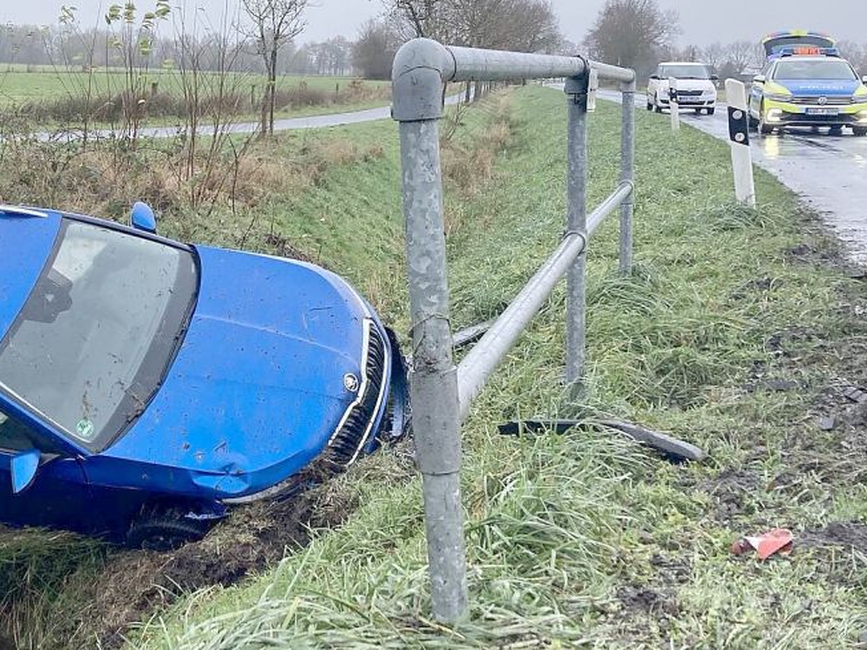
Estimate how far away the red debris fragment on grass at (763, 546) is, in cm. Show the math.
Opposite edges: (732, 551), (793, 534)
Actual size ≈ 16.1 cm
Size in pixels = √((793 - 732)² + (551 - 534)²) = 63 px
Focal length ≈ 980 px
Depth = focal length × actual size / size in pixels = 980 × 16.1 / 63 = 250.4 cm
